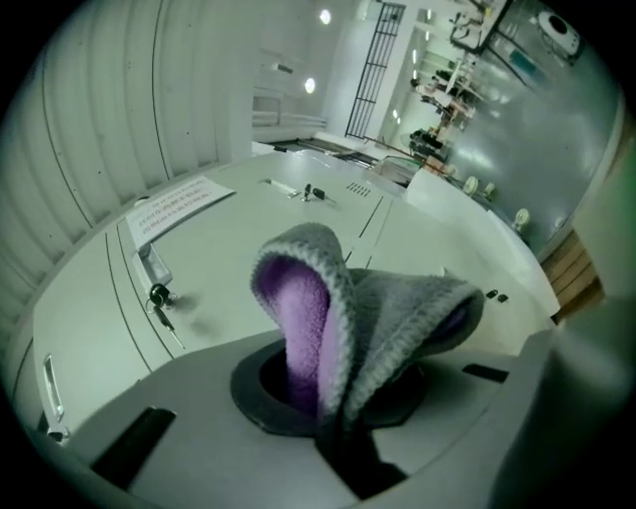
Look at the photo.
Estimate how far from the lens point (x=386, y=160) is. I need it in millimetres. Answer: 1988 millimetres
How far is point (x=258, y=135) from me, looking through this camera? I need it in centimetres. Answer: 319.7 centimetres
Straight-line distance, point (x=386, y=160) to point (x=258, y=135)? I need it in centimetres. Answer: 332.0 centimetres
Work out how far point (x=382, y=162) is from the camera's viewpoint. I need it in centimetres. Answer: 197.2 centimetres
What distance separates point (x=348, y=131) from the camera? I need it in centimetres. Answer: 480.2 centimetres
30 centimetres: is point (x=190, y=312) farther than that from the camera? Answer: No
